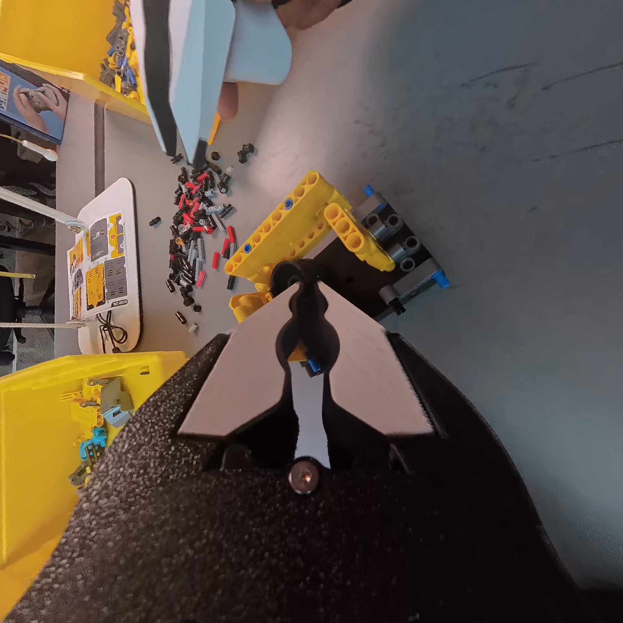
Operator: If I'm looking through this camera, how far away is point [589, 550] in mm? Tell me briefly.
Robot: In camera coordinates, point [589, 550] has a depth of 124 mm.
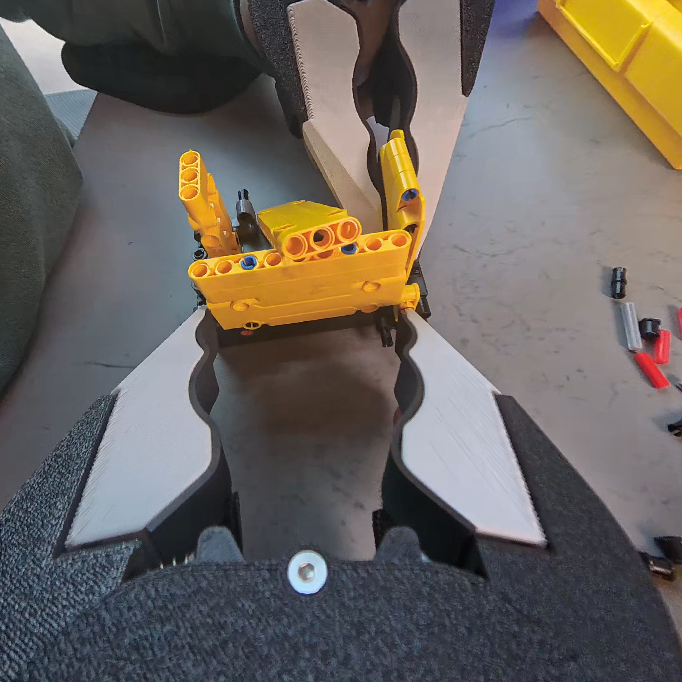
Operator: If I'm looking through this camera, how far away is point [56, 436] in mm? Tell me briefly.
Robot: In camera coordinates, point [56, 436] has a depth of 161 mm.
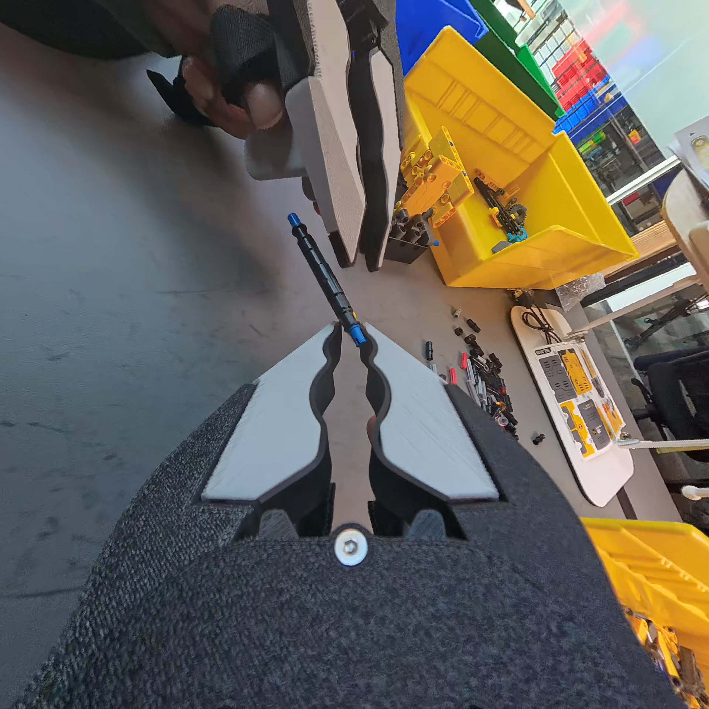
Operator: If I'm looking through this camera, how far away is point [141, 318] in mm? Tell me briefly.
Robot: In camera coordinates, point [141, 318] has a depth of 140 mm.
